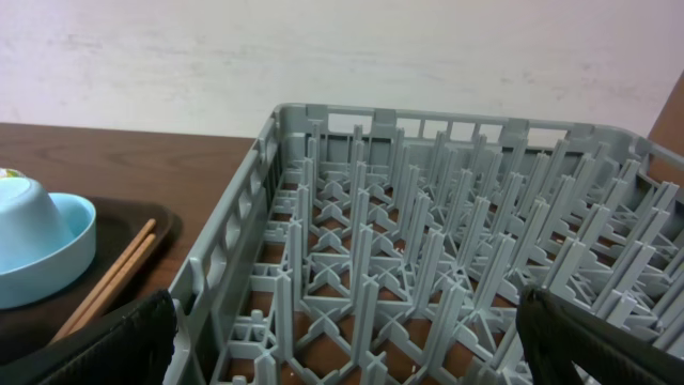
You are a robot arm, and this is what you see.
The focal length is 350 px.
[request] You're looking through the wrist camera. How would you move to aim straight at the brown serving tray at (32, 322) in centimeters? Round it.
[reply] left 24 cm; down 14 cm
[request] How far does the camera sit from the brown serving tray in centimeters? Round it.
[reply] 27 cm
